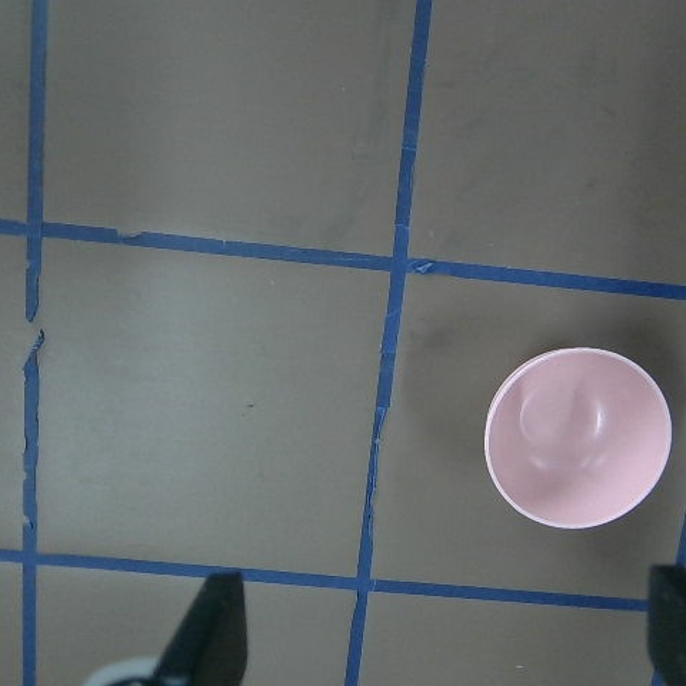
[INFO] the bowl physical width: 11.8 cm.
